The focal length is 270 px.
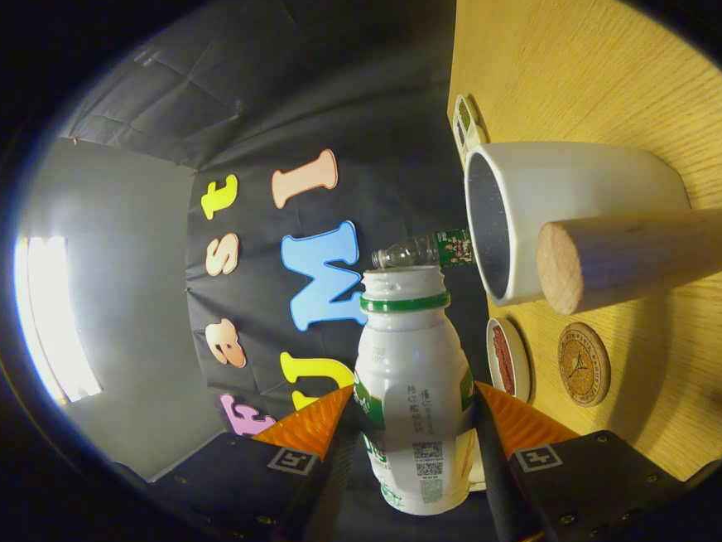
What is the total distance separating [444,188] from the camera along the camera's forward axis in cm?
70.3

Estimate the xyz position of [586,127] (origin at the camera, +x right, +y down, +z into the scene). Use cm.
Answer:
(14.1, -11.6, 10.9)

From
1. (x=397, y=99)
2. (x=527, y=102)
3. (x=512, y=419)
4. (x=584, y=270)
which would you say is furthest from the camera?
(x=397, y=99)

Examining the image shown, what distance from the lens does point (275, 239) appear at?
868 mm

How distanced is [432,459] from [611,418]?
0.15 meters

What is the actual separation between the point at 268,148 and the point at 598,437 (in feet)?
3.50

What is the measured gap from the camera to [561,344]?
7.58 inches

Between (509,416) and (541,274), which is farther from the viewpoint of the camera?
(509,416)

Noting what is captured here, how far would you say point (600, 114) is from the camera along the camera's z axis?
0.09m

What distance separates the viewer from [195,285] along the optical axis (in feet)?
3.26

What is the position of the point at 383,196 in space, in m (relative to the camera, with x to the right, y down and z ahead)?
(0.058, -0.245, 0.756)

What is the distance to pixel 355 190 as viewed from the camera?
78.1cm

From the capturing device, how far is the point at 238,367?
932mm

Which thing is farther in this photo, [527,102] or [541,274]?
[527,102]

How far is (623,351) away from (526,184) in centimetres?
15.0

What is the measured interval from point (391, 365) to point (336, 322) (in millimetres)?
726

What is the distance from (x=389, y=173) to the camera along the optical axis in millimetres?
748

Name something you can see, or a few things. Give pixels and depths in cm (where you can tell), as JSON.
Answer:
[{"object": "desk", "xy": [627, 78]}, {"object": "cup", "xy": [545, 210], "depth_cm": 7.0}, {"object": "white bottle", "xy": [412, 385], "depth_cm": 9.2}]
